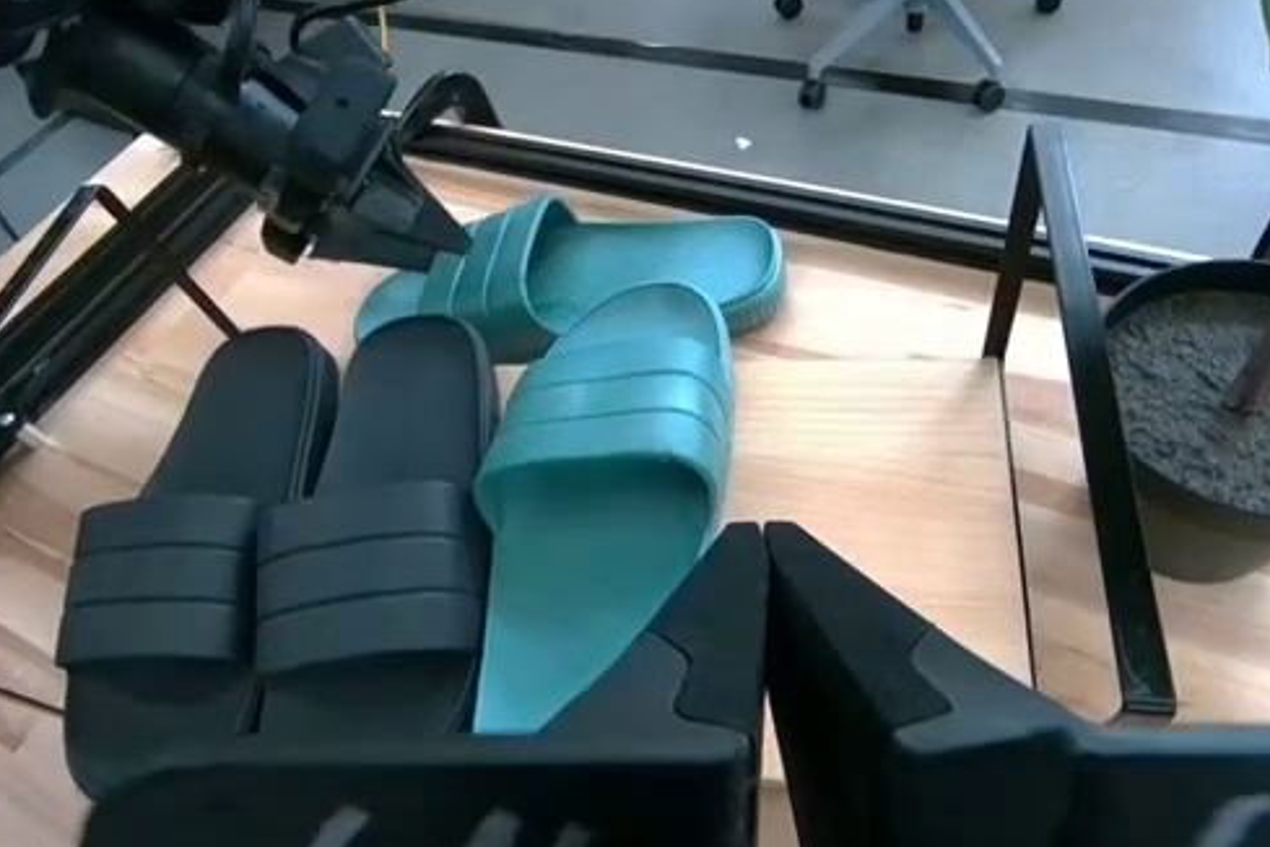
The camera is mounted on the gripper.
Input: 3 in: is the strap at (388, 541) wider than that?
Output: no
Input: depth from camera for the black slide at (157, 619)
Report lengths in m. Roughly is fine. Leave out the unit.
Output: 0.34
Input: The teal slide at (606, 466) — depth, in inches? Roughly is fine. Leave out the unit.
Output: 14
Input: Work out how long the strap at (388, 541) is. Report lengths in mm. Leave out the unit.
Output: 89
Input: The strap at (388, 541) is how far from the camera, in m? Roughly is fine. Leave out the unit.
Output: 0.34
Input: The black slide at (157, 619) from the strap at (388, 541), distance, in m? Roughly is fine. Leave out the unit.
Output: 0.10
